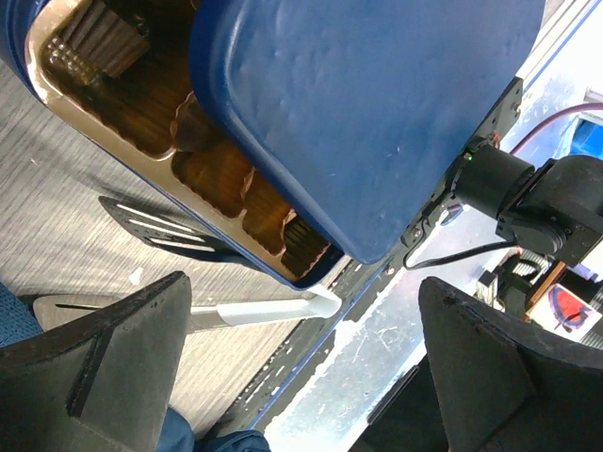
L/R of the lid w.r.t. gripper = right
depth of the lid (centimeters) = 14.4
